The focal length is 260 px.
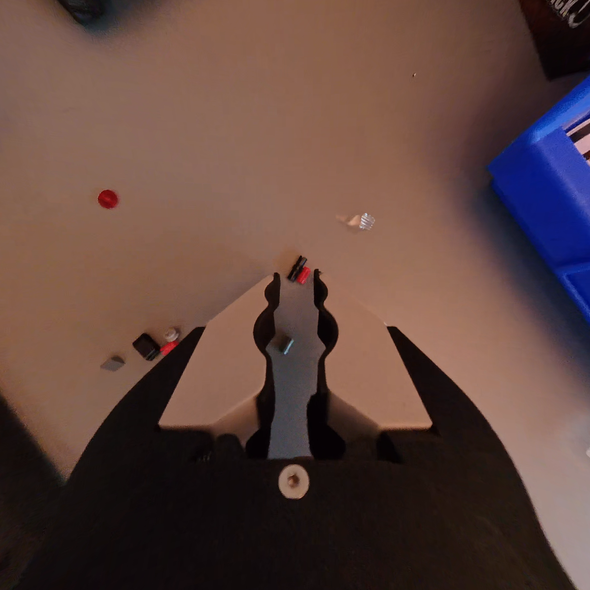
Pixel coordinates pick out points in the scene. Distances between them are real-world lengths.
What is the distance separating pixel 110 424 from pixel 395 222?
0.538 feet

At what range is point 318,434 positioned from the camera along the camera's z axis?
154 millimetres

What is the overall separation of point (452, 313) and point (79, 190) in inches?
9.56

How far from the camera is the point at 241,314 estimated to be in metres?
0.10

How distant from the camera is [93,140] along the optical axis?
168 millimetres

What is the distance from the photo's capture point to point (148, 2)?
0.17 meters

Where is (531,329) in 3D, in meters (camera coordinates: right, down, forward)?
(0.142, 0.021, 0.155)

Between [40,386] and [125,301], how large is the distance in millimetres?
72

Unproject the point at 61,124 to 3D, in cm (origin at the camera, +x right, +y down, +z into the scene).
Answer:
(-14.7, -10.7, 16.9)

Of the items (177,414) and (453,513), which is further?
(177,414)

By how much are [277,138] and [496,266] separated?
156 millimetres

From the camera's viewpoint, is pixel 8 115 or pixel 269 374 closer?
pixel 269 374

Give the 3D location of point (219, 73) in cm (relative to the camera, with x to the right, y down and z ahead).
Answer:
(-4.8, -14.0, 17.0)

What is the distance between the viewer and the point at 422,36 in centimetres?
16.8

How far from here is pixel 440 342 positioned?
156mm

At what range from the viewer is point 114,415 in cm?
6.4

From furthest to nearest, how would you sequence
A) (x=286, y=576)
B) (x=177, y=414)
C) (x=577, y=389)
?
(x=577, y=389), (x=177, y=414), (x=286, y=576)

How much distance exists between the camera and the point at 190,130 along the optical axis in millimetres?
168

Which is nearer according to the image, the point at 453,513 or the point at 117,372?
the point at 453,513

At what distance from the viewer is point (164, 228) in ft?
0.54

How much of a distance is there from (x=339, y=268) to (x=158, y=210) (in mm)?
118

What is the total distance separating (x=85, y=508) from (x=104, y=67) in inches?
9.30

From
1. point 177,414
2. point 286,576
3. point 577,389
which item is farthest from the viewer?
point 577,389
